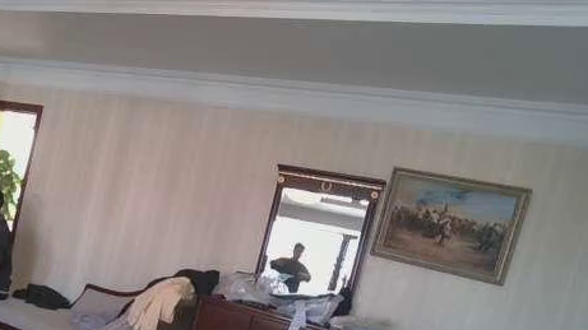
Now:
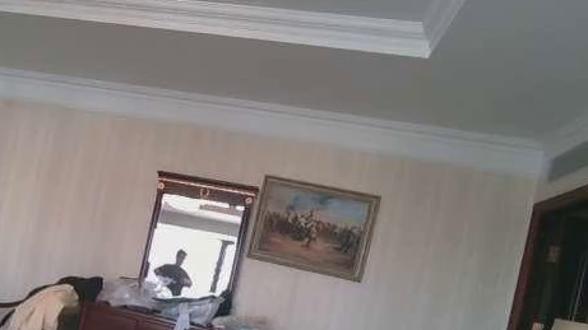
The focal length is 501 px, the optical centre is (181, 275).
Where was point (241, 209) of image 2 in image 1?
[365, 204]
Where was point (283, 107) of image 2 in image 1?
[418, 93]
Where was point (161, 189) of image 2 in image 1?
[280, 182]
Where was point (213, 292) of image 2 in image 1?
[332, 290]
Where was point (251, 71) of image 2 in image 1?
[382, 57]
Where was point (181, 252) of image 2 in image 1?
[299, 246]
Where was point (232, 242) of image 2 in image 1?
[356, 237]
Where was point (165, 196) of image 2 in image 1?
[284, 190]
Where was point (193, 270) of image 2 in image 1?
[312, 265]
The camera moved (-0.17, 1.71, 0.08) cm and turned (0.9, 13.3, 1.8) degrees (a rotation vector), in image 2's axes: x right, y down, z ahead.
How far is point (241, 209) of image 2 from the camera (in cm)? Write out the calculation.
Match in image 1: (365, 204)
Lens distortion: small
Corrected for the turn = (365, 204) rotated by (-0.9, -13.3, -1.8) degrees = (239, 212)
Parallax in y = 212 − 209 = 3 px, too small to triangulate
Depth ≈ 361.7 cm
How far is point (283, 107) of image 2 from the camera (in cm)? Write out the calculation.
Match in image 1: (418, 93)
Lens distortion: small
Corrected for the turn = (418, 93) rotated by (-0.9, -13.3, -1.8) degrees = (282, 110)
Parallax in y = 110 − 107 = 3 px, too small to triangulate
Depth ≈ 360.5 cm
